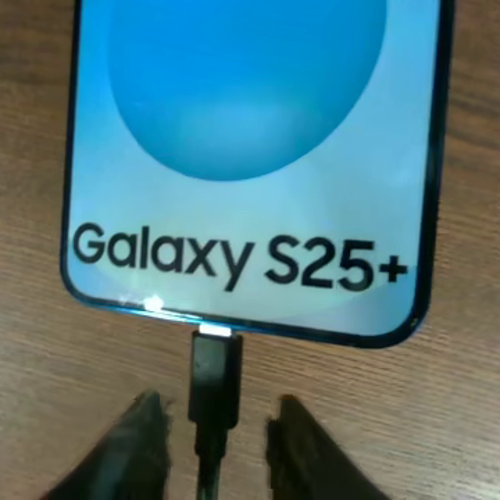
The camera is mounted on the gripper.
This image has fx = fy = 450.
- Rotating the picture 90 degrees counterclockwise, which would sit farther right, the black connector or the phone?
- the black connector
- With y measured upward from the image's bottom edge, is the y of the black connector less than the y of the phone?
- yes
